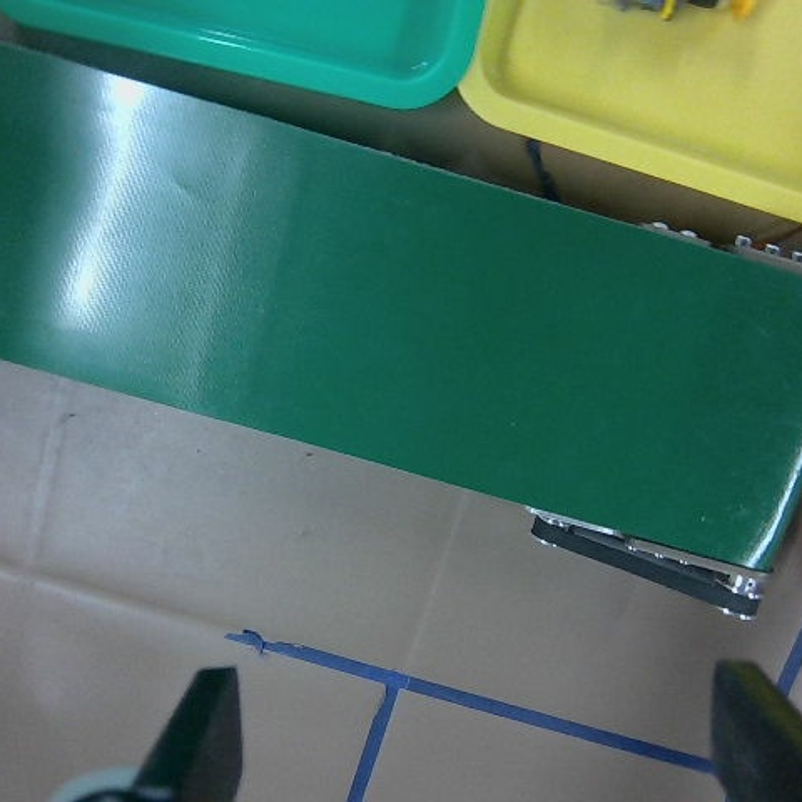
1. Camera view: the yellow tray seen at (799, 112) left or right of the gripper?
Right
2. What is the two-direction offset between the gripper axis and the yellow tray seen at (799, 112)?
Right 0.196 metres, up 0.190 metres
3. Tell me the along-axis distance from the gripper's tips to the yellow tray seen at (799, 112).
0.276 metres
